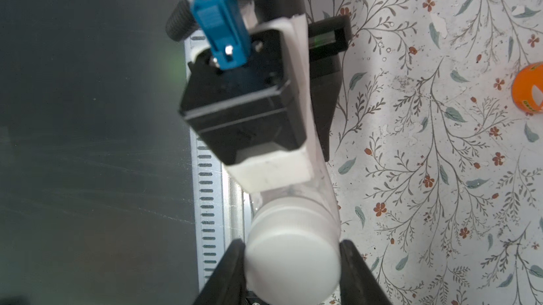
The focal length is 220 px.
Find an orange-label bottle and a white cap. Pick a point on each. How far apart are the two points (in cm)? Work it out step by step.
Orange-label bottle: pixel (539, 94), depth ≈ 25.2 cm
White cap: pixel (291, 252), depth ≈ 7.8 cm
Difference across the image ≈ 29.4 cm
Depth difference = 25.2 − 7.8 = 17.4 cm
Total distance = √(difference across the image² + depth difference²) = √(29.4² + 17.4²) = 34.2 cm
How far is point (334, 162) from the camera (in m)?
0.30
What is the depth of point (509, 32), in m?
0.28
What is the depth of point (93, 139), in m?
0.30
